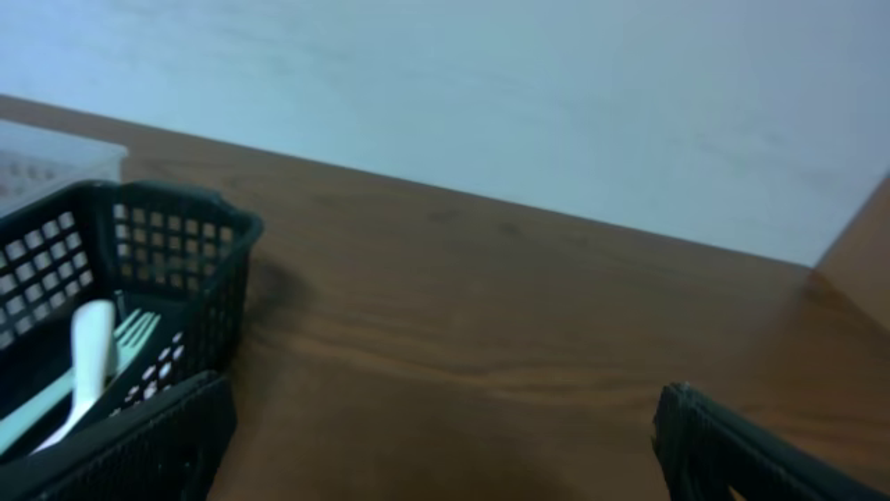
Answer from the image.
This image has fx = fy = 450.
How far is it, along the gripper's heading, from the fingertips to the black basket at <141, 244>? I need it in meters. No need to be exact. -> 0.21 m
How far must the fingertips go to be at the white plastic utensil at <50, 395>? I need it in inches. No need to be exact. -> 11 in
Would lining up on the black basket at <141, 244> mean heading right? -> no
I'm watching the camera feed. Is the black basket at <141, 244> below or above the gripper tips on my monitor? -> above
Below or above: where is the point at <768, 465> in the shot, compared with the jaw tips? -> below
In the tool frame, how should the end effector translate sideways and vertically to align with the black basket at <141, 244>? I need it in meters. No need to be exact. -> 0.21 m left, then 0.06 m down
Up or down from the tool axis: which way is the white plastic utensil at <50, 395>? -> down
